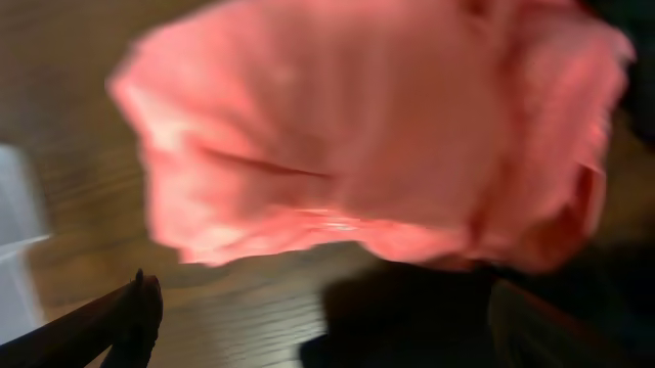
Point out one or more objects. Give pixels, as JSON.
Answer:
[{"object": "pink cloth", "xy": [379, 134]}]

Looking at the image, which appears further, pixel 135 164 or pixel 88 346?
pixel 135 164

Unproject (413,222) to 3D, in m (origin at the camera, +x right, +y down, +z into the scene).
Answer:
(0.039, 0.017, 0.145)

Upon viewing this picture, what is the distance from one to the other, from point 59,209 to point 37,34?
0.110 meters

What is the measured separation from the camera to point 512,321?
8.2 centimetres

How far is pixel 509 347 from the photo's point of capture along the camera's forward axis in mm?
84

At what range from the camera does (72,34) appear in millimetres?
202

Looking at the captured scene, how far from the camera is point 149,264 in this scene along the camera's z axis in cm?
19.5

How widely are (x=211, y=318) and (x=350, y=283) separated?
0.083 meters

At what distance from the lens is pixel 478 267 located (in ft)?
0.528

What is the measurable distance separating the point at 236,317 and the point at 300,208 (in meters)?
0.084

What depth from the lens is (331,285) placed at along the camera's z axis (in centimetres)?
17.6

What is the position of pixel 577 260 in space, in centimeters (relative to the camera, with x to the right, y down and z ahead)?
(11.9, 3.7, 15.5)

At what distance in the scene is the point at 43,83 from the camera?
0.675ft

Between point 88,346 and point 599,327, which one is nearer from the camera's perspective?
point 88,346

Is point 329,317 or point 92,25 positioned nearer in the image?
point 329,317

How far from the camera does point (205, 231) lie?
159 mm

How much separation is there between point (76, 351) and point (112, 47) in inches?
7.58
